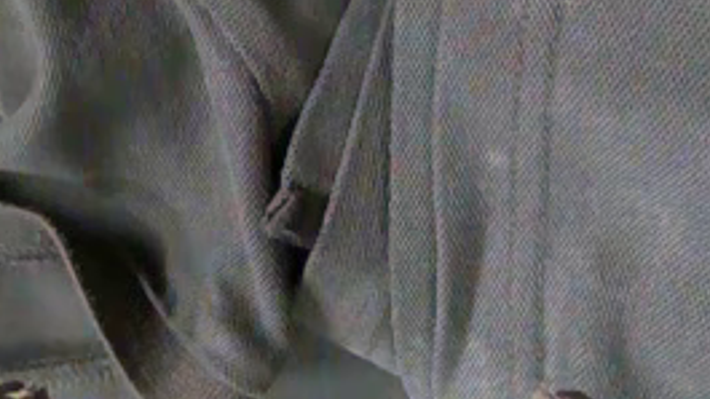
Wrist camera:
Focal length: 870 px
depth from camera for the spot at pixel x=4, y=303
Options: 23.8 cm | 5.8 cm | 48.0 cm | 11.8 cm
23.8 cm
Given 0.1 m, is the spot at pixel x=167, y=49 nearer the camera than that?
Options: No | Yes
No
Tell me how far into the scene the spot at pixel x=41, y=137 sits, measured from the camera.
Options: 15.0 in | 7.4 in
7.4 in
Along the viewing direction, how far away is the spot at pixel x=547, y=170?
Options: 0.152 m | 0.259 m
0.152 m
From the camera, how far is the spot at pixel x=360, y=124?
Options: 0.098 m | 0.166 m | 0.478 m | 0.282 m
0.166 m
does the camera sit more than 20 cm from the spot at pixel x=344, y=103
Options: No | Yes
No
